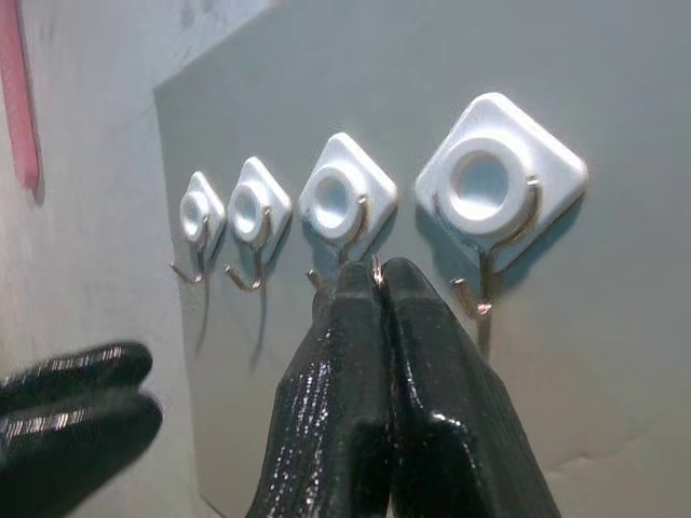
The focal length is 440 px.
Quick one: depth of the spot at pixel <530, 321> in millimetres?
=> It's roughly 128 millimeters from the lens.
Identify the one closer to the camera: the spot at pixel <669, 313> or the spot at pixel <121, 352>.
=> That would be the spot at pixel <669, 313>.
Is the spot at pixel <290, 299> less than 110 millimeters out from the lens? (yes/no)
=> No.
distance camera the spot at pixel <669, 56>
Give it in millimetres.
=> 98 millimeters or so.
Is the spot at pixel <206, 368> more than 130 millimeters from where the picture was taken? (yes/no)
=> Yes.
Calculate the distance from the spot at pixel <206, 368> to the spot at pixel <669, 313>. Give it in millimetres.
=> roughly 257 millimeters
